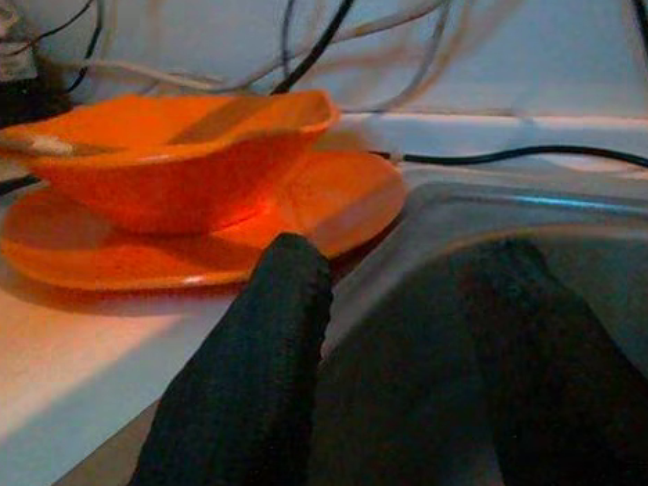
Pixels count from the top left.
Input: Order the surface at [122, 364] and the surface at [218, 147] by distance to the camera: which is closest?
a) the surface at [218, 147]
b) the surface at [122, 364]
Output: b)
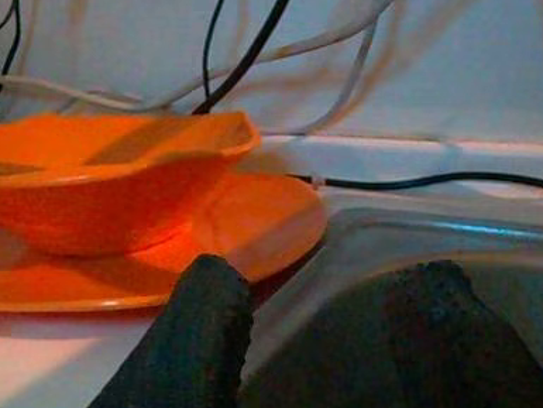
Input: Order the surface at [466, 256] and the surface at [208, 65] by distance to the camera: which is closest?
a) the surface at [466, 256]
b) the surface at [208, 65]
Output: a)
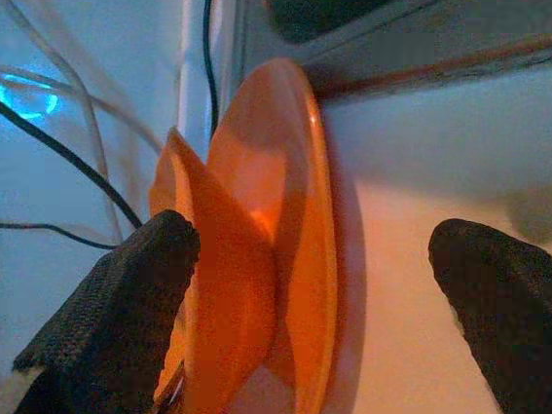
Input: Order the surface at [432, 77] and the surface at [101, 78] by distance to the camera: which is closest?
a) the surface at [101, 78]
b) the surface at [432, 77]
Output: b)
